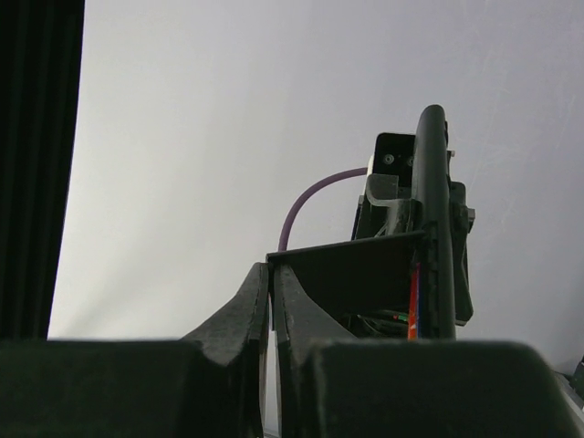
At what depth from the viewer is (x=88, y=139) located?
0.727m

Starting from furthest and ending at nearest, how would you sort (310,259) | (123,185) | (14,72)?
(14,72) → (123,185) → (310,259)

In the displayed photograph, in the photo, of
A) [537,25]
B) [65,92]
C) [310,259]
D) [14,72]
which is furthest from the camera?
[65,92]

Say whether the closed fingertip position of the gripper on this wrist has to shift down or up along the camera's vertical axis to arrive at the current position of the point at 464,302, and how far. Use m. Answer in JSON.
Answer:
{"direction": "down", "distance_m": 0.023}

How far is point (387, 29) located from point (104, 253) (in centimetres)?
65.2

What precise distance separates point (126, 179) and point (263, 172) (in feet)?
0.872

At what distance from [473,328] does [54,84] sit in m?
2.433

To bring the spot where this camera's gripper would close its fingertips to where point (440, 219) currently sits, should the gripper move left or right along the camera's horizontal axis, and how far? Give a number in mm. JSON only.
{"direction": "right", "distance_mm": 67}

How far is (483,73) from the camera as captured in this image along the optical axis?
604 mm

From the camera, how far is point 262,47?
646 millimetres

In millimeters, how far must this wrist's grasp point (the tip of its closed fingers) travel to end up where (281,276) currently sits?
24

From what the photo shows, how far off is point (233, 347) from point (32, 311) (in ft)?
9.637

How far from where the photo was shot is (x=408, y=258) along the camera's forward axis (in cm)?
16.0

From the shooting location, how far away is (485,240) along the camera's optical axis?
2.132 feet

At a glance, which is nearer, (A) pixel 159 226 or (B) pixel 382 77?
(B) pixel 382 77

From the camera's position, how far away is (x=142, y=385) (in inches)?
1.21

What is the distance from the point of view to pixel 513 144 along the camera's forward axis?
61.7cm

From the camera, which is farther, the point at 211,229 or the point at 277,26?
the point at 211,229

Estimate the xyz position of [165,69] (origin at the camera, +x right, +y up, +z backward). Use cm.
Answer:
(-22.0, 26.0, -67.8)

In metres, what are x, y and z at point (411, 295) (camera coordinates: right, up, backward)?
(0.048, -0.031, -0.161)

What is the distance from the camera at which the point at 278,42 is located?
641 mm

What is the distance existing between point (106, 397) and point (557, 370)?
81.8 cm

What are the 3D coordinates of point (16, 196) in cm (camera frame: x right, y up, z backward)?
(-151.9, 12.4, -209.5)

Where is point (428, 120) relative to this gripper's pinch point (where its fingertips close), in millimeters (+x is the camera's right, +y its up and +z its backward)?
(78, 71, -60)

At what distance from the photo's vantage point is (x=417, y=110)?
629mm

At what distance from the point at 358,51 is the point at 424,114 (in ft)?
1.514

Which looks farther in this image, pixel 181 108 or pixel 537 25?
pixel 181 108
